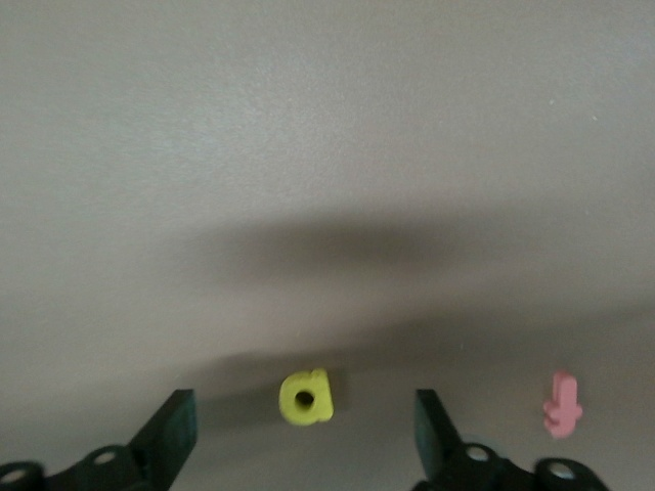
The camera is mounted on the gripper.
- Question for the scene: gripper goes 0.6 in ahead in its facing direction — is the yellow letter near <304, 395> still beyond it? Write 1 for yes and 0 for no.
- 1
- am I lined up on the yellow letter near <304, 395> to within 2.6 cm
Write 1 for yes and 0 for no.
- 1
